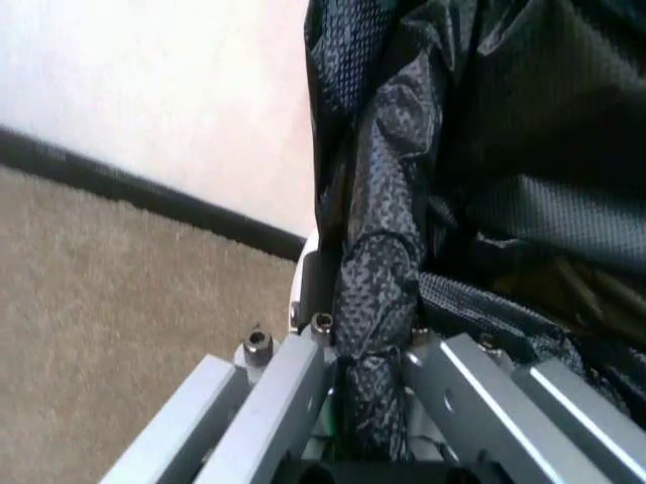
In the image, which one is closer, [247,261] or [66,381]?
[66,381]

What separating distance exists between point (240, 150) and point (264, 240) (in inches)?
5.92

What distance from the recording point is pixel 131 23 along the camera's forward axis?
32.2 centimetres

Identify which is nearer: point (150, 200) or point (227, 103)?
point (227, 103)

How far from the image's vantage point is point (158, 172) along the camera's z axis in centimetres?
45.1

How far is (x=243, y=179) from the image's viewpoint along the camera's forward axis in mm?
470

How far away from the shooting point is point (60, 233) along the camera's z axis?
0.421 meters

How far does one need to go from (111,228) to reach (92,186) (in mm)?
50

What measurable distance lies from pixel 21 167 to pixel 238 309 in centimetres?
31.3

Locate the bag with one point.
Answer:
(375, 292)

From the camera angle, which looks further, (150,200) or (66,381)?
(150,200)

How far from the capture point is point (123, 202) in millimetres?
472

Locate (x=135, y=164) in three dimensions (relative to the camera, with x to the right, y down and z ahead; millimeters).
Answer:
(-253, -81, 439)

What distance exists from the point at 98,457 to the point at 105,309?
13.2 cm

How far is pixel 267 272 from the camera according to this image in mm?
566

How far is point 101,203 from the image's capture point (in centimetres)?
46.0

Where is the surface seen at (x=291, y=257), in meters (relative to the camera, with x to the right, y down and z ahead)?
(-0.057, 0.018, 0.592)

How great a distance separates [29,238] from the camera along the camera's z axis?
402 mm
